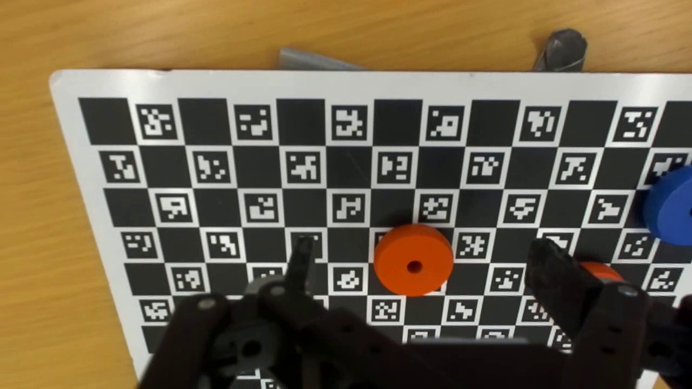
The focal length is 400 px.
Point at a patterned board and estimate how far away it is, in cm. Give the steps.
Location: (259, 173)
Opposite edges: (91, 221), (641, 221)
Span in pixels = 641 - 91 = 550 px
Real span ≈ 25.7 cm
Distance from the camera = focal length · real span / span in pixels = 400 · 25.7 / 550 = 18.7 cm
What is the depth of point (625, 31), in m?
0.172
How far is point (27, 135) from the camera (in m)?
0.187
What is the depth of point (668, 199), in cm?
17.1
